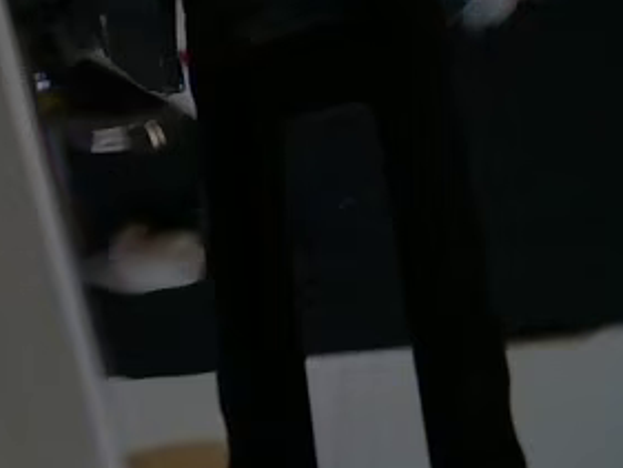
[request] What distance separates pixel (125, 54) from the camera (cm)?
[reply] 8.6 cm
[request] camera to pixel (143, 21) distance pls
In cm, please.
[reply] 8.1 cm
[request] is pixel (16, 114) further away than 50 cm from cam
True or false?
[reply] true
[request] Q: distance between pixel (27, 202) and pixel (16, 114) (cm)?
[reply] 8.4 cm
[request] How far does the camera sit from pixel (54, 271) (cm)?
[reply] 87.7 cm
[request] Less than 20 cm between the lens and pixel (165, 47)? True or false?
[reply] true
